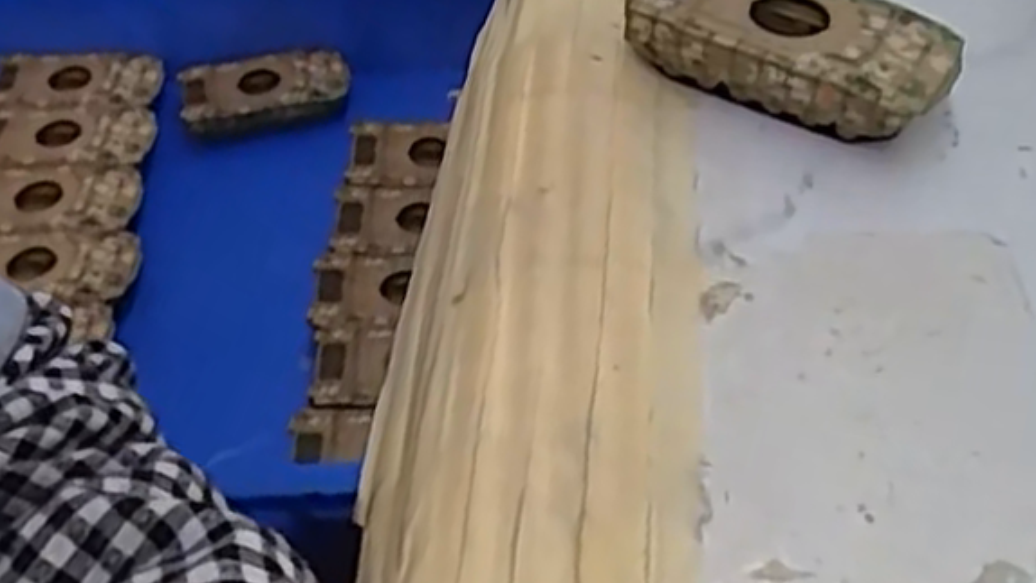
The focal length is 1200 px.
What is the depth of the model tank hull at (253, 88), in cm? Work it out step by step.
Edges: (180, 107), (351, 77)
Actual size: about 10.4 cm
Size in the image = sqrt((351 - 180)^2 + (107 - 77)^2) = 174 px
Depth = focal length * actual size / size in the image = 1200 * 10.4 / 174 = 71.7 cm
